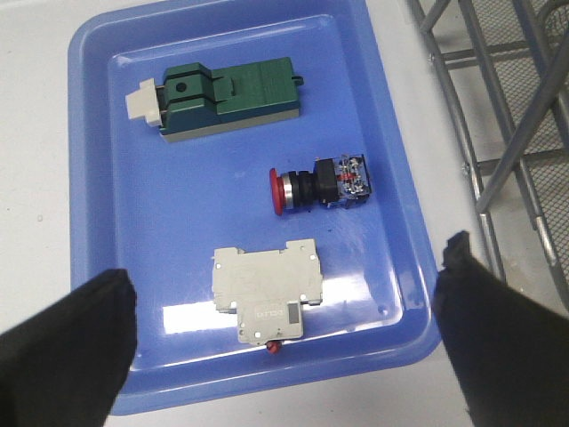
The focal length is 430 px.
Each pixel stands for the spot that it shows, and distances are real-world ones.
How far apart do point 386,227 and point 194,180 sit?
6.40 inches

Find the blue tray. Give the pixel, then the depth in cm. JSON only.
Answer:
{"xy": [116, 231], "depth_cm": 35.7}

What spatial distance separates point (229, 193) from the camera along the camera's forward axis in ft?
1.190

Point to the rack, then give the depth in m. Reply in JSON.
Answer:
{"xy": [516, 132], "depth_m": 0.252}

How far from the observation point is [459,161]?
36.0 centimetres

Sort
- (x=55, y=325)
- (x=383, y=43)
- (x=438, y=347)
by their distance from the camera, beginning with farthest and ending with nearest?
(x=383, y=43)
(x=438, y=347)
(x=55, y=325)

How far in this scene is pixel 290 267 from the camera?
11.97 inches

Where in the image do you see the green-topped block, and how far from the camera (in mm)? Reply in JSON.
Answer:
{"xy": [228, 93], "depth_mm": 355}

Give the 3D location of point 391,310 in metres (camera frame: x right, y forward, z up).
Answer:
(0.079, 0.325, -0.086)

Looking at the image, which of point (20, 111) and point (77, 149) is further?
point (20, 111)

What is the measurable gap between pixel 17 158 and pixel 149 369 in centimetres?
22.2

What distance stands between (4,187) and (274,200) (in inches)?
9.52

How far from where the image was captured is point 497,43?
373mm

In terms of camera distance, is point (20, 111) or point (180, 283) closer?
point (180, 283)

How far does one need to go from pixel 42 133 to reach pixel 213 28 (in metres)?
0.182

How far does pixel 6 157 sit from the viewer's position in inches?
15.40

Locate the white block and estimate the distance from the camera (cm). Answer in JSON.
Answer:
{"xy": [267, 292], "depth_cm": 30.0}

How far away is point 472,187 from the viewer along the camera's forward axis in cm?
33.7

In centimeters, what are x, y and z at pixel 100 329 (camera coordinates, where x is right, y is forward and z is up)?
(-3.6, 8.5, -2.6)

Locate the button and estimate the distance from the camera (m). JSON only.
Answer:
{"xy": [323, 183], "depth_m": 0.328}

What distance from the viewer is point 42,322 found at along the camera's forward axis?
74mm

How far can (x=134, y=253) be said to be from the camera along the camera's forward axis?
352 mm
